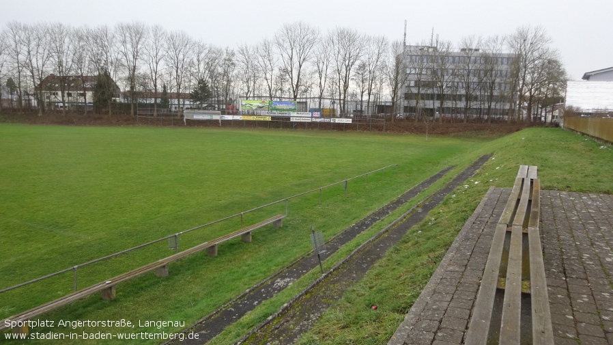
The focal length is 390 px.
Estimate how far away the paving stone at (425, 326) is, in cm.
439.5
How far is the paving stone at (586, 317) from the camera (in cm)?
443.4
